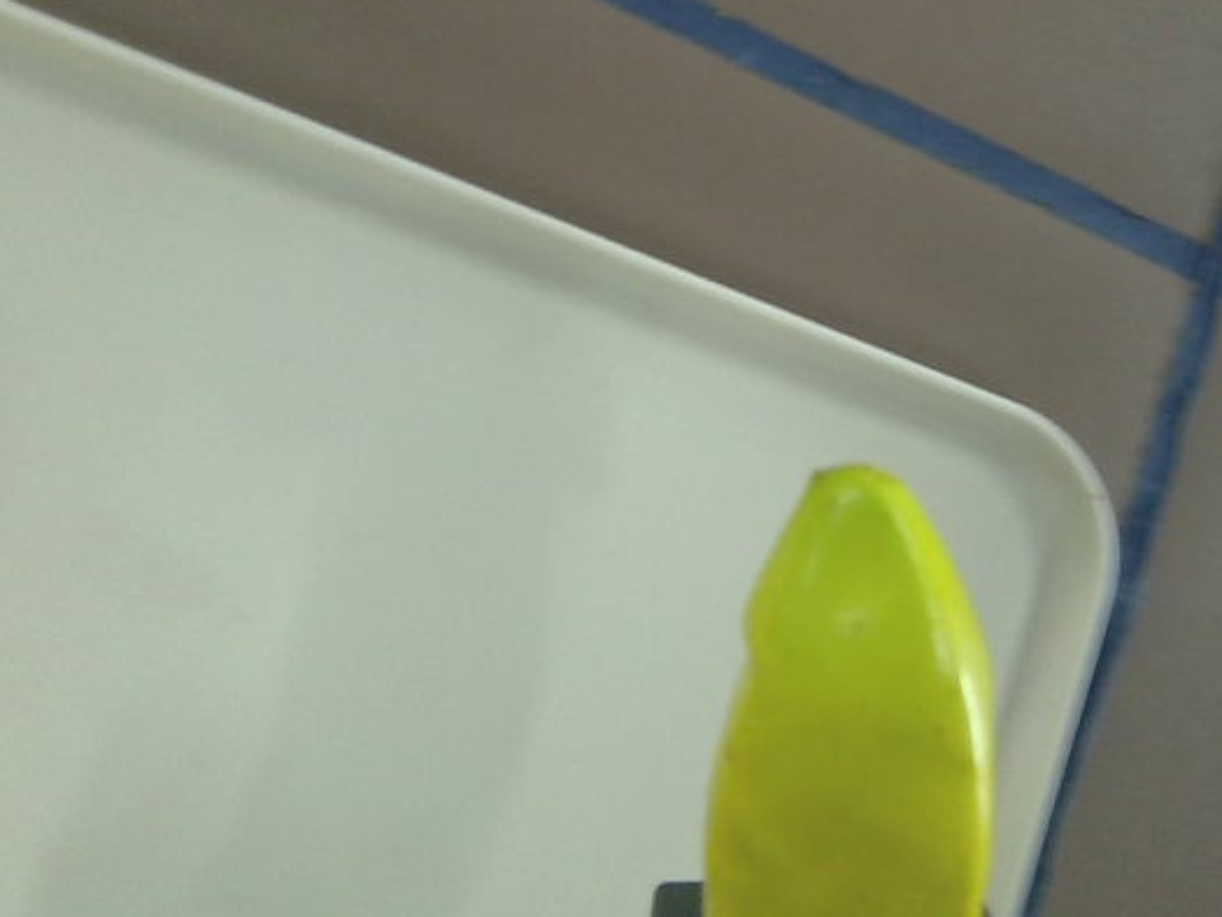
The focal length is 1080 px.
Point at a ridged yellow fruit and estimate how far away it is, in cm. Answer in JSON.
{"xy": [850, 799], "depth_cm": 11.1}
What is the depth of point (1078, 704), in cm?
23.4
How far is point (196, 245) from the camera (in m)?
0.20
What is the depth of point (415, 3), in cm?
21.4
